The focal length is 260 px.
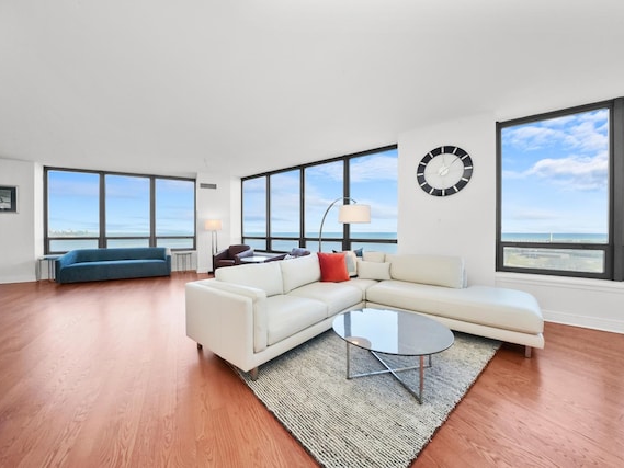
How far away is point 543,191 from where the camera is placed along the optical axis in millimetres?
3397

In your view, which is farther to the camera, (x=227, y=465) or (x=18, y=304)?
(x=18, y=304)

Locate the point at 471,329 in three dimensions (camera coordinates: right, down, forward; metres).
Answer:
(1.55, 0.93, 2.53)

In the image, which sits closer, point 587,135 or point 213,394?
point 213,394

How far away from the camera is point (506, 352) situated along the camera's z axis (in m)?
2.41

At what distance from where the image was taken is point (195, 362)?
2221 mm

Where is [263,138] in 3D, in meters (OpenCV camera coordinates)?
(-0.80, -1.58, 4.24)

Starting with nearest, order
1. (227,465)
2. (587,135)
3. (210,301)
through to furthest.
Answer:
(227,465)
(210,301)
(587,135)

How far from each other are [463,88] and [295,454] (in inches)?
136

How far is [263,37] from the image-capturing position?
1.96 m

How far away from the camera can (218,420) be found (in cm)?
154

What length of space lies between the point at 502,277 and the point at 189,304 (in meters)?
3.82

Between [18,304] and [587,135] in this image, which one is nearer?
[587,135]

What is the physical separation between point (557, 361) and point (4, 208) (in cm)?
901

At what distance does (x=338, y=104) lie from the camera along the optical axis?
306 centimetres

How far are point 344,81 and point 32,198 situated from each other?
22.5ft

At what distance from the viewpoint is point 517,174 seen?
3516 mm

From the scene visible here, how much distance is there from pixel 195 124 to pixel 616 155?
5.16m

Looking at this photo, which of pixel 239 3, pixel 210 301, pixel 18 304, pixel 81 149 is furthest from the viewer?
pixel 81 149

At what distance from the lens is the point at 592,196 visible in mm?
3120

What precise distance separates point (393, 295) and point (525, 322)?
1.17 metres

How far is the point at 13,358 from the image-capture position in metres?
2.22

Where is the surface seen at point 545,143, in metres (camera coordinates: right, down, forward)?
(3.04, -1.19, 3.39)
